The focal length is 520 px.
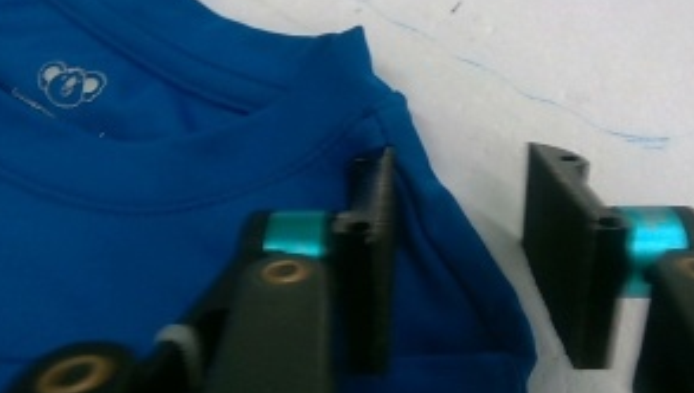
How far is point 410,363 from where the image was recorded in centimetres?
8.9

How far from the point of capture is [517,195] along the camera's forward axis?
0.363ft

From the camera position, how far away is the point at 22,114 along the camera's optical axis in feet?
0.419

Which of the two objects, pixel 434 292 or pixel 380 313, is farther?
pixel 434 292

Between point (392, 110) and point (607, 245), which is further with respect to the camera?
point (392, 110)

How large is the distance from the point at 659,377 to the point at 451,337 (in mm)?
37

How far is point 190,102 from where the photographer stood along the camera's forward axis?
0.126 meters

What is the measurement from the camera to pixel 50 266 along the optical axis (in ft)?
0.383

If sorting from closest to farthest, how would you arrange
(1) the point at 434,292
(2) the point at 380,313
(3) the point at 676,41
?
1. (2) the point at 380,313
2. (1) the point at 434,292
3. (3) the point at 676,41

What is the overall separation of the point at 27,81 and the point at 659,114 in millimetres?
151

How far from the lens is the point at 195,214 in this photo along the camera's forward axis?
102 millimetres

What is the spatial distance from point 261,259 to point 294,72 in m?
0.059

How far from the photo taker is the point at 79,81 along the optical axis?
130 millimetres

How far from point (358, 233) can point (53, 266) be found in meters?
0.076

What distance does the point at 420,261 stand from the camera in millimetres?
98

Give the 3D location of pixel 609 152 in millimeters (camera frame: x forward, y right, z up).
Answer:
(111, 60, 10)

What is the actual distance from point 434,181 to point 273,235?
0.122 feet

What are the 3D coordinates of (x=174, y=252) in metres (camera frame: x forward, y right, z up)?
(0.103, -0.033, -0.011)

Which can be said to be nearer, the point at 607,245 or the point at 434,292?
the point at 607,245

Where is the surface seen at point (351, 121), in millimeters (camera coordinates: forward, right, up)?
(96, 1, 14)

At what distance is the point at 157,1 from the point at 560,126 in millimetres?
107

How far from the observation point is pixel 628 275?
0.230ft

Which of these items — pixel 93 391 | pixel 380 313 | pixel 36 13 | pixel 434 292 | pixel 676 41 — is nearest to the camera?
pixel 93 391
